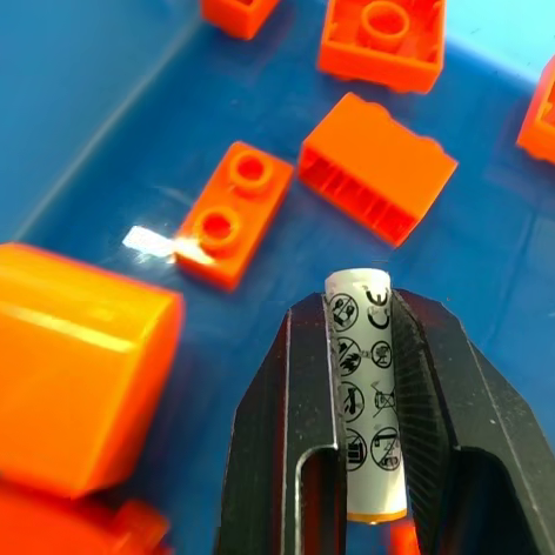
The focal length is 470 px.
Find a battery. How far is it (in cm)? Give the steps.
Pixel: (365, 395)
Edges: (356, 270), (376, 522)
Size in the image = √((376 - 356)² + (522 - 270)²) = 253 px
Physical size ≈ 4.8 cm
Distance from the camera = focal length × physical size / size in the image = 470 × 4.8 / 253 = 8.9 cm
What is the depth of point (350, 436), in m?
0.085
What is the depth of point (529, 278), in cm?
12.6
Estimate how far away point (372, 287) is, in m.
0.095
